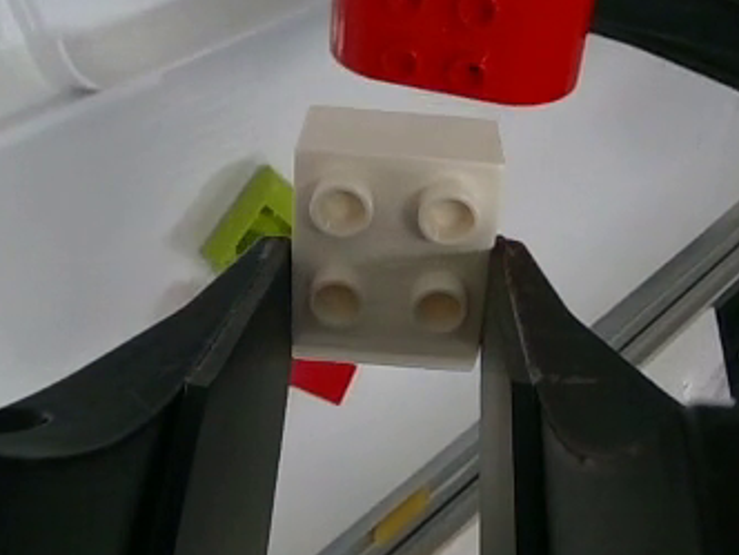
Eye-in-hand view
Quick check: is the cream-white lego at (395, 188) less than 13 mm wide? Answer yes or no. No.
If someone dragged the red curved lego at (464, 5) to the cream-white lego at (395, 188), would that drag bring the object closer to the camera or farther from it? Closer.
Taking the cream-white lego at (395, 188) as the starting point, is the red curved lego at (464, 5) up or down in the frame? Up.
